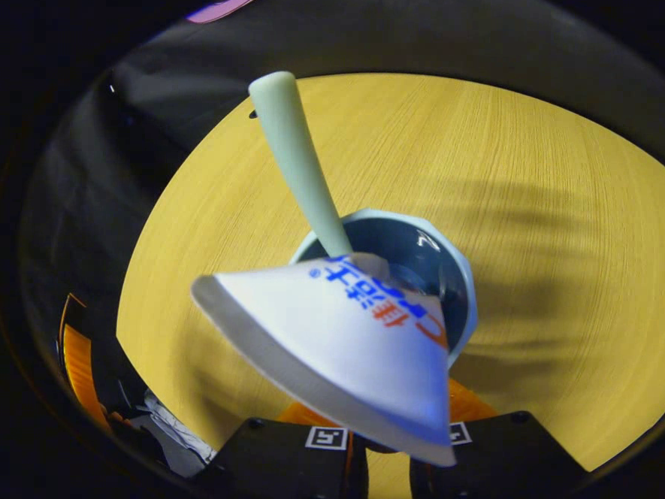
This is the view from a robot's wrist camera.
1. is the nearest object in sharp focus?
No, it's a bit blurry, especially along its near edge.
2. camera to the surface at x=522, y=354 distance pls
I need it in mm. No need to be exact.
146 mm
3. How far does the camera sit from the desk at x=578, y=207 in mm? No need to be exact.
160 mm
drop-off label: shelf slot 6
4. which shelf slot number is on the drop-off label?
The label says shelf slot 6.
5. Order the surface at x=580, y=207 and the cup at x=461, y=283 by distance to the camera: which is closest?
The cup at x=461, y=283
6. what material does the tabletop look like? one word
Wood
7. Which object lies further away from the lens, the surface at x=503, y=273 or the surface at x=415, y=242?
The surface at x=503, y=273
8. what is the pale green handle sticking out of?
the light blue cup
